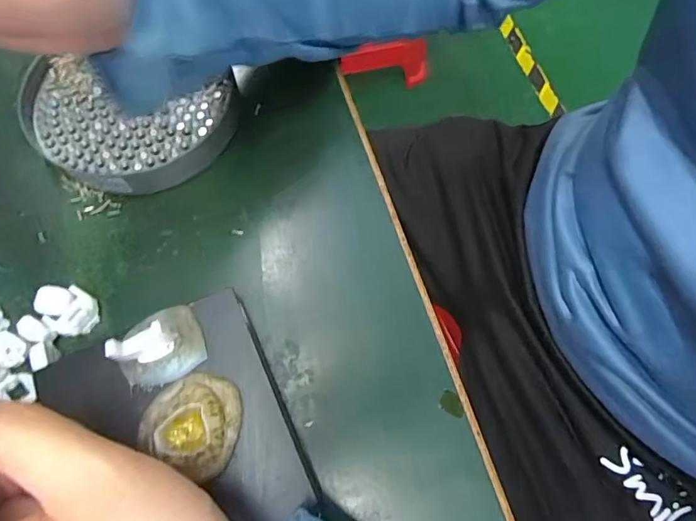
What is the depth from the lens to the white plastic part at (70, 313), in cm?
23.2
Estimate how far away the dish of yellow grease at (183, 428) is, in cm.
19.4
